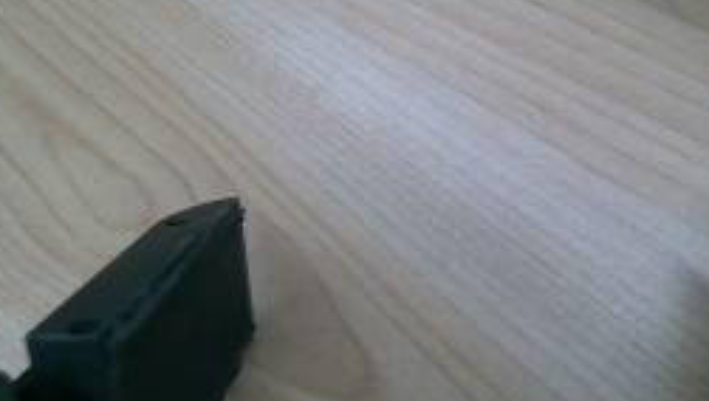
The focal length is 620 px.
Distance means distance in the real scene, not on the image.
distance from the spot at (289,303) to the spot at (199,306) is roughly 0.03 m
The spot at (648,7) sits 0.13 m from the camera.
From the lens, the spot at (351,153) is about 0.12 m away.
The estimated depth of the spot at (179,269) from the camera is 0.07 m.
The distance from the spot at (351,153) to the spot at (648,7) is 0.07 m.
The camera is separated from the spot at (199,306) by 0.08 m.
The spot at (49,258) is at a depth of 0.11 m.
